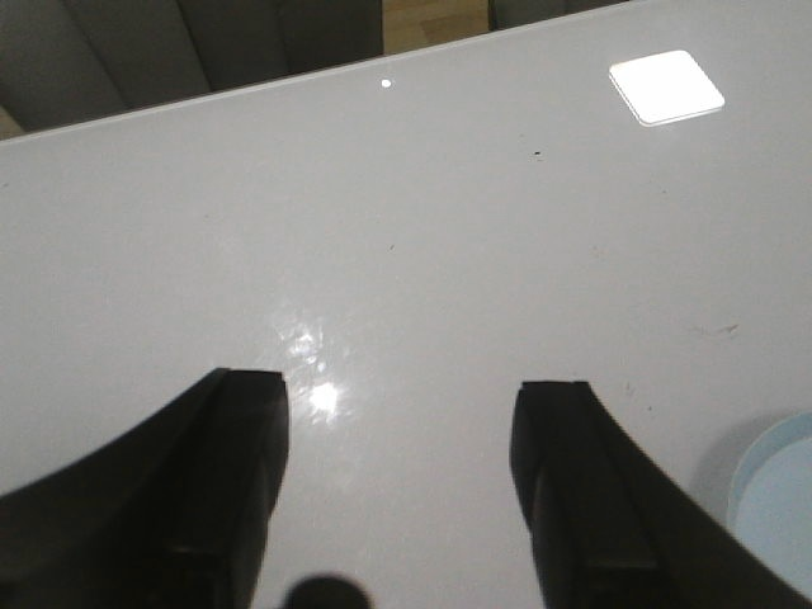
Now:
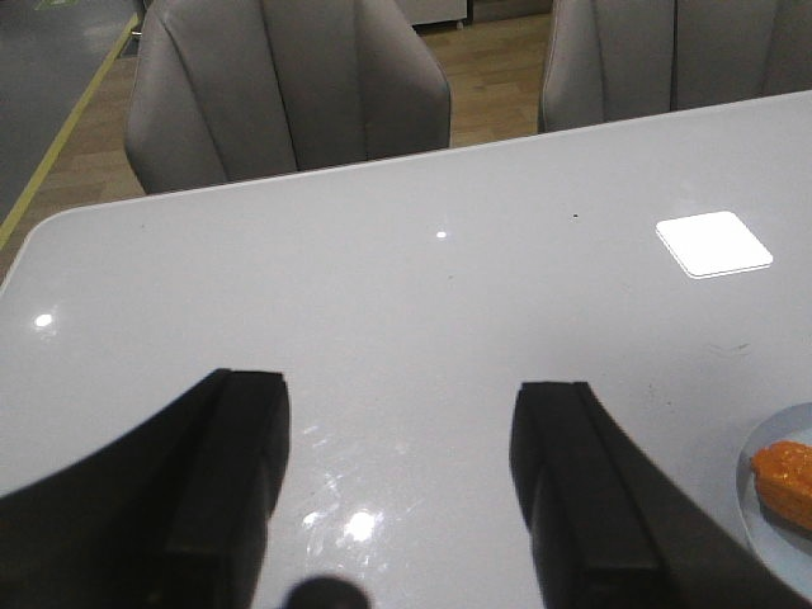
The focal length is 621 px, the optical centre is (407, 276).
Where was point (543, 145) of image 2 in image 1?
[496, 53]
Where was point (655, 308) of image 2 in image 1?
[632, 279]
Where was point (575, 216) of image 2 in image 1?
[537, 154]
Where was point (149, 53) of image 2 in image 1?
out of view
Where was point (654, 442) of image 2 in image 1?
hidden
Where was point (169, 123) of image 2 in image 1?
[33, 38]
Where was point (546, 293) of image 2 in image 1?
[506, 264]
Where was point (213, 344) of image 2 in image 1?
[112, 357]
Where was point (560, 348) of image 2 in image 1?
[525, 339]
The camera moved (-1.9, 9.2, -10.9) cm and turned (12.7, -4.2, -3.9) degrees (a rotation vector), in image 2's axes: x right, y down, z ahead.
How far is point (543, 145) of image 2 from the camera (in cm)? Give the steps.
Same point in image 1: (496, 53)
Lens distortion: small
With the camera's turn undone = (496, 53) rotated by (-12.7, 4.2, 3.9) degrees = (547, 205)
Parallax in y = 205 - 145 = 60 px
Pixels from centre = 205 - 276 = -71 px
Depth = (focal length * move down - pixels from centre * move ahead) / parallax = (621 * 9.2 - (-71) * (-10.9)) / 60 = (5713.2 - 773.9) / 60 = 4939.3 / 60 = 82.3 cm
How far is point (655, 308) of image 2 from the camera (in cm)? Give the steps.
Same point in image 1: (632, 279)
Lens distortion: small
With the camera's turn undone = (632, 279) rotated by (-12.7, 4.2, 3.9) degrees = (687, 439)
Parallax in y = 439 - 308 = 131 px
Pixels from centre = 439 - 276 = 163 px
Depth = (focal length * move down - pixels from centre * move ahead) / parallax = (621 * 9.2 - 163 * (-10.9)) / 131 = (5713.2 - (-1776.7)) / 131 = 7489.9 / 131 = 57.2 cm
